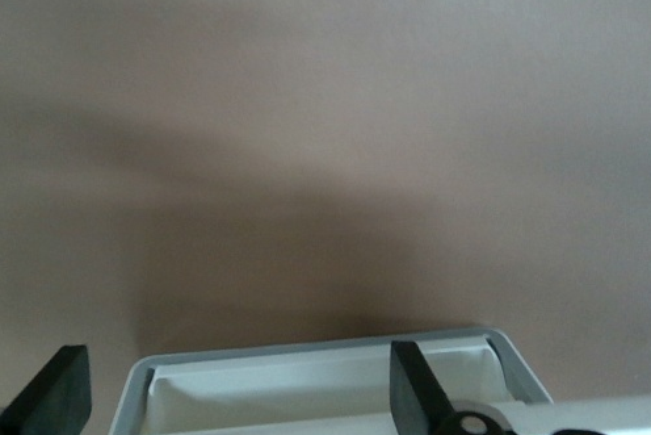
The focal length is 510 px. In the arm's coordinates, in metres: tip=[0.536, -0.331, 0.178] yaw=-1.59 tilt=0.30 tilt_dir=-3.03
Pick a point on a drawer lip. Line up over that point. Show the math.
Drawer lip: pixel (310, 384)
Spot straight below the gripper: (246, 151)
Offset right in the picture ≈ 0.040 m
Offset up in the picture ≈ -0.177 m
Picture right, in the arm's axes = (cos(yaw), sin(yaw)) = (cos(-1.59), sin(-1.59)) = (-0.019, -1.000)
Picture up, in the arm's axes = (-sin(yaw), cos(yaw)) = (1.000, -0.019)
Move = offset right * picture right + offset up * picture up = 0.040 * (-0.019, -1.000) + (-0.177) * (1.000, -0.019) = (-0.178, -0.037) m
New position = tip + move = (0.536, -0.331) + (-0.178, -0.037) = (0.358, -0.368) m
Distance to move = sqrt((-0.178)^2 + (-0.037)^2) = 0.182 m
Lined up before moving (within 0.02 m)? 0.182 >= 0.02, so no
